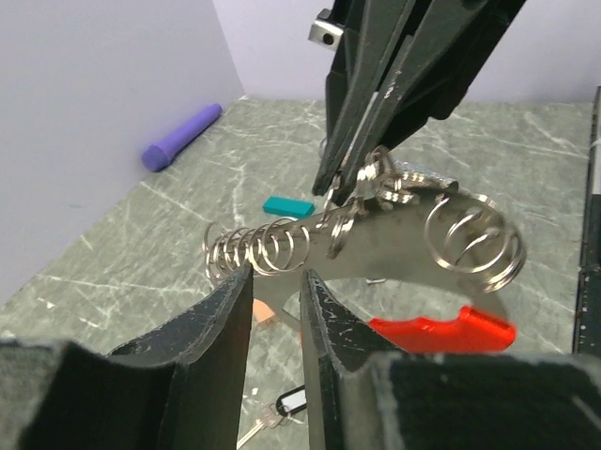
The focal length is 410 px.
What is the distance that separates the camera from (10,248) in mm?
601

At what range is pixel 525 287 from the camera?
0.41 meters

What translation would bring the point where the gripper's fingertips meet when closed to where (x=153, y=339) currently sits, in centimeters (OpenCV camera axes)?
(-2.1, 0.5, -6.8)

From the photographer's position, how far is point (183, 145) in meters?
0.82

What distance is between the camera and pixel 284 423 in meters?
0.37

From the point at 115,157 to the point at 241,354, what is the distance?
704mm

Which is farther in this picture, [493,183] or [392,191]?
[493,183]

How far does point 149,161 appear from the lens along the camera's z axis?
77.4 cm

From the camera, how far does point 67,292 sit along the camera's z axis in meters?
0.58

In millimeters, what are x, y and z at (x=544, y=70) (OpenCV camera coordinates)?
(394, -250, 658)

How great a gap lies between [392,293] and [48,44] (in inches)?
24.19

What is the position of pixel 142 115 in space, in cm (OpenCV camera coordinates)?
(-30.0, -20.7, 76.2)

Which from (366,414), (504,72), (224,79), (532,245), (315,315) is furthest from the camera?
(224,79)

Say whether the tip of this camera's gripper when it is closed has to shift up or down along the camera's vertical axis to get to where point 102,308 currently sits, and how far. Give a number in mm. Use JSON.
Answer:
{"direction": "down", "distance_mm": 95}

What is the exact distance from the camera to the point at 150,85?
0.76m

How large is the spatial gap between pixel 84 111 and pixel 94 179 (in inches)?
4.55

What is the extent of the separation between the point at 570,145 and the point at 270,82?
61.5 cm

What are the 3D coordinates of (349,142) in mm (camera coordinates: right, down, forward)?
(17, -29, 143)

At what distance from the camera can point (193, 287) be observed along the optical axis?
527 millimetres

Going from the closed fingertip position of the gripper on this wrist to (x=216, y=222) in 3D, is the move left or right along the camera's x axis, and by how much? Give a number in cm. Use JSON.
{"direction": "left", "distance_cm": 11.7}

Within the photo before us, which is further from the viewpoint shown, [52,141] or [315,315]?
[52,141]

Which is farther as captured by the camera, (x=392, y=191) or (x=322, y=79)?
(x=322, y=79)

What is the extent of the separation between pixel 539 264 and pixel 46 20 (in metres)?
0.74

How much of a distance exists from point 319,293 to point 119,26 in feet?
2.47

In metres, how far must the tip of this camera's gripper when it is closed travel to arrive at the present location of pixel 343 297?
0.32

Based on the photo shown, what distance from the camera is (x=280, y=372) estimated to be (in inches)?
16.08

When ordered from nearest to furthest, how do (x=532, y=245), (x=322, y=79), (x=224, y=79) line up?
(x=532, y=245) < (x=322, y=79) < (x=224, y=79)
